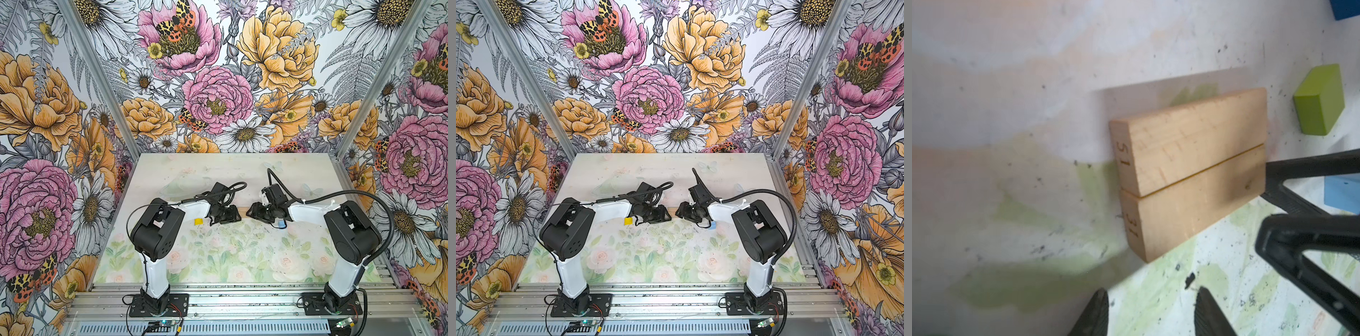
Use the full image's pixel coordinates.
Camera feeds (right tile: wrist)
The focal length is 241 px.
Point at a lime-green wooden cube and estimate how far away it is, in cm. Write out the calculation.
Position in the image: (1319, 100)
Endpoints: (1314, 67), (1324, 135)
Size in pixels = sqrt((1324 - 1314)^2 + (135 - 67)^2) = 69 px
Actual size ≈ 4.2 cm
Depth = focal length * actual size / size in pixels = 241 * 4.2 / 69 = 14.7 cm
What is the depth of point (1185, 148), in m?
0.09
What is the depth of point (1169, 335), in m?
0.12
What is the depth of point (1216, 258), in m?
0.14
